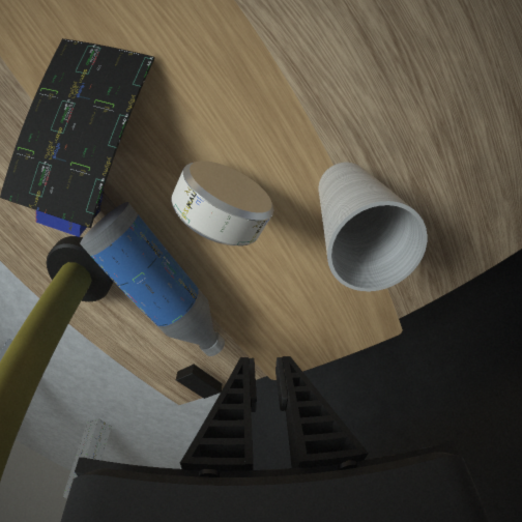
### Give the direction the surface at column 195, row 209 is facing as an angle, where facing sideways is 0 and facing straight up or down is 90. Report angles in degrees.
61

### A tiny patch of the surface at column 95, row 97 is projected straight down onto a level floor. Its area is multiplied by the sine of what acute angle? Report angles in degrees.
59

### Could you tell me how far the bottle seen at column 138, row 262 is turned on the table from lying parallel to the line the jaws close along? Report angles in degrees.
60

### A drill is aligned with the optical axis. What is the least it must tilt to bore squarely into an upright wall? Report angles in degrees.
55

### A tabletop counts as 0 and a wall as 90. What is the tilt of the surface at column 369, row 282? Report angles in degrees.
84

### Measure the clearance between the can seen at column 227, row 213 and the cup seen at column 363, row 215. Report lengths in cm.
4.2

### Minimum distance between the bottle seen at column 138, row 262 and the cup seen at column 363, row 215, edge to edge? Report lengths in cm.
15.6

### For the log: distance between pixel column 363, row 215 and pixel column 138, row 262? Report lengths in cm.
22.2

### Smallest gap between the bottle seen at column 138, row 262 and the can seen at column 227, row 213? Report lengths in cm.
5.2

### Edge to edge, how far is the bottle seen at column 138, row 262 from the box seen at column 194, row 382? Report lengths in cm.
8.1

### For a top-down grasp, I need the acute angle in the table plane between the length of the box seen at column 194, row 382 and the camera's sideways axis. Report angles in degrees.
53

